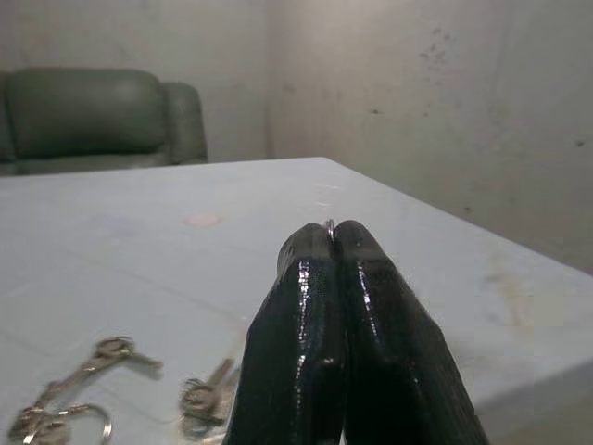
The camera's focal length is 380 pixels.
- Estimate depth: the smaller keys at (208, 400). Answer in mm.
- 227mm.
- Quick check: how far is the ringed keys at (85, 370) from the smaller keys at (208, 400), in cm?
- About 8.7cm, straight-line.
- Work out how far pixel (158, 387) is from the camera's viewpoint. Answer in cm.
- The camera is 23.5cm from pixel (158, 387).
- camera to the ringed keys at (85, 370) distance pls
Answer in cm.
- Around 24.6cm.
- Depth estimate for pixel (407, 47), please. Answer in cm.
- Approximately 92.2cm.
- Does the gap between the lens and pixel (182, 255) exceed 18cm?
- yep
